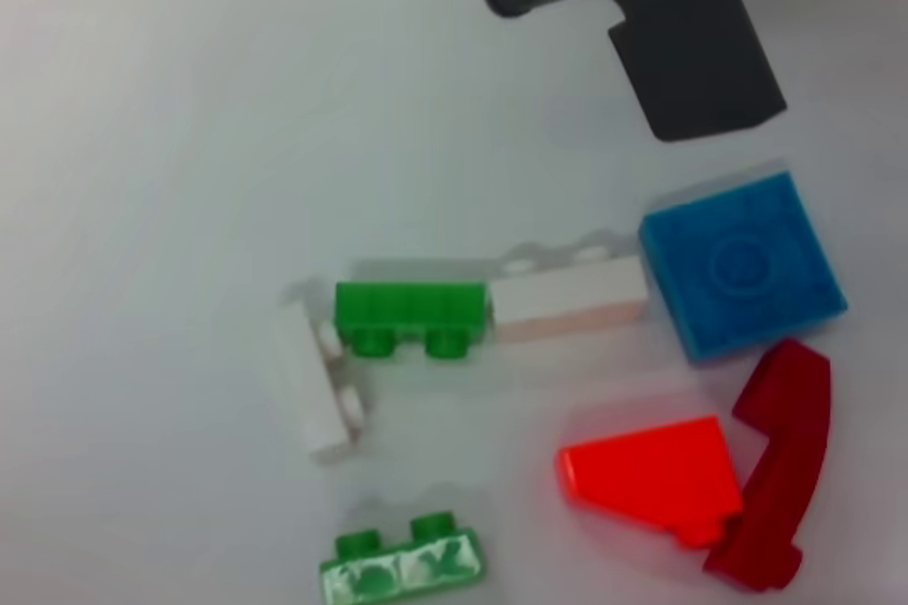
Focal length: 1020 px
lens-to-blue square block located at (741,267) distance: 0.213 metres
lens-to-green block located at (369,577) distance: 0.198 metres
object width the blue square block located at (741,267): 0.034 metres
